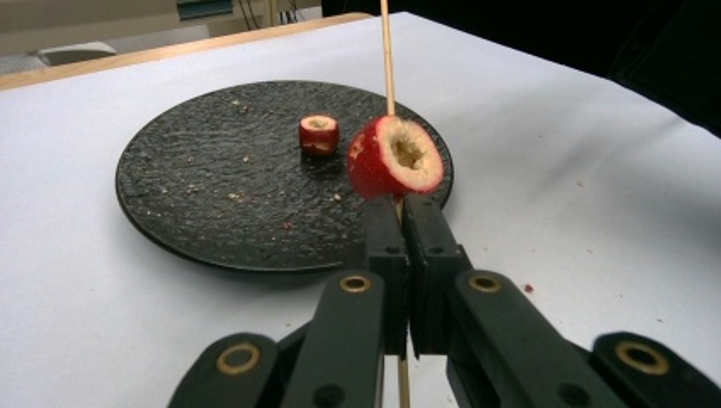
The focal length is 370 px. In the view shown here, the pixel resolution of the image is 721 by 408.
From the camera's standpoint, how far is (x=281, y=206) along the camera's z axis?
21.8 cm

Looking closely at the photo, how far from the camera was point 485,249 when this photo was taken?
220mm

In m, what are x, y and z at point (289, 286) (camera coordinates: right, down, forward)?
(-0.036, 0.042, 0.188)

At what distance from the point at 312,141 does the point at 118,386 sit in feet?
0.56

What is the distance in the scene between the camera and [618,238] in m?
0.23

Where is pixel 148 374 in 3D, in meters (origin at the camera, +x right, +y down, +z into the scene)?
(-0.088, 0.071, 0.151)

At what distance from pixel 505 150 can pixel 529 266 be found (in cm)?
12.4

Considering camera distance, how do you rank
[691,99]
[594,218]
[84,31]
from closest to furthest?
[691,99] → [594,218] → [84,31]

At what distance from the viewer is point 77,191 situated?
0.754 ft

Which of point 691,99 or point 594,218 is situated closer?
point 691,99

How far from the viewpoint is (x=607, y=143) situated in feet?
1.06

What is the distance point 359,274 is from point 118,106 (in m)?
0.33

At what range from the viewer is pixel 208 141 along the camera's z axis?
255mm

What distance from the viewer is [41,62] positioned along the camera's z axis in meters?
1.22

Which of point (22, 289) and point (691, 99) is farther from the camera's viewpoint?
point (691, 99)

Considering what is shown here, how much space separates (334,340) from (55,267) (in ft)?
0.66

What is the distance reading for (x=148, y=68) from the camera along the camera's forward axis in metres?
0.36

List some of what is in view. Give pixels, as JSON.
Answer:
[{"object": "thin skewer", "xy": [388, 51]}, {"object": "red fruit", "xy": [395, 158]}]
